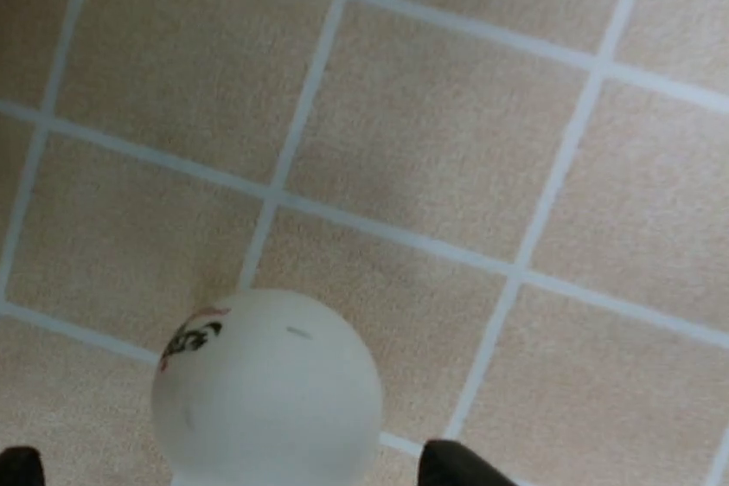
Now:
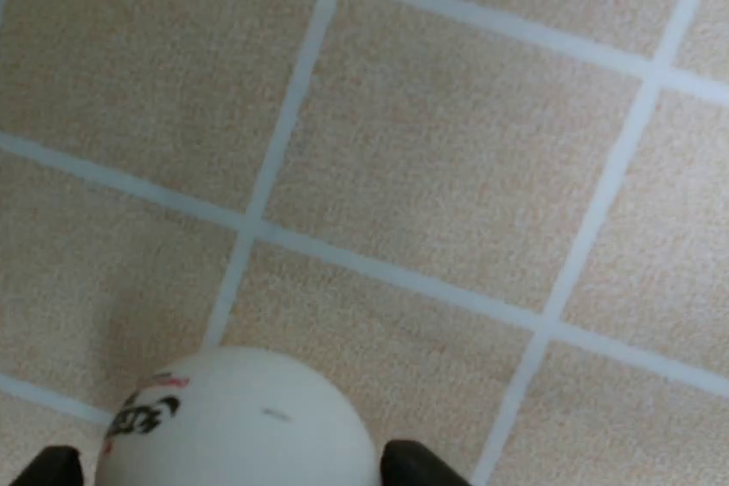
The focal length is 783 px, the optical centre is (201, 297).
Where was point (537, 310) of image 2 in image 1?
[509, 259]
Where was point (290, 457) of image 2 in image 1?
[309, 361]
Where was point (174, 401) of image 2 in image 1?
[217, 325]
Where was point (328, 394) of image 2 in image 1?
[339, 320]
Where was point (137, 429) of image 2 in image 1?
[188, 347]
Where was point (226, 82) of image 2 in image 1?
[254, 78]
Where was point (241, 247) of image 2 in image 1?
[267, 213]
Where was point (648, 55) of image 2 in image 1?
[593, 52]
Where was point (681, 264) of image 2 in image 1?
[625, 220]
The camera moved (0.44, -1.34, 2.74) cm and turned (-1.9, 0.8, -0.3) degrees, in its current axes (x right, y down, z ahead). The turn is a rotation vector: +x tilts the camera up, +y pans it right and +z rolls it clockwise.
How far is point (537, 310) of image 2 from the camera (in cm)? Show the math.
Match in image 1: (509, 259)
Lens distortion: small
Corrected for the turn = (509, 259) rotated by (1.9, -0.8, 0.3) degrees = (497, 235)
Parallax in y = 235 - 310 = -75 px
Pixels from centre = 235 - 297 = -62 px
Depth = (focal length * move down - pixels from centre * move ahead) / parallax = (783 * (-1.34) - (-62) * 2.74) / (-75) = (-1049.22 - (-169.88)) / (-75) = -879.34 / (-75) = 11.7 cm
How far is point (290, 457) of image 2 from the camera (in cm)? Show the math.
Match in image 1: (309, 361)
Lens distortion: small
Corrected for the turn = (309, 361) rotated by (1.9, -0.8, 0.3) degrees = (297, 335)
Parallax in y = 335 - 457 = -122 px
Pixels from centre = 335 - 297 = 38 px
Depth = (focal length * move down - pixels from centre * move ahead) / parallax = (783 * (-1.34) - 38 * 2.74) / (-122) = (-1049.22 - 104.12) / (-122) = -1153.34 / (-122) = 9.5 cm
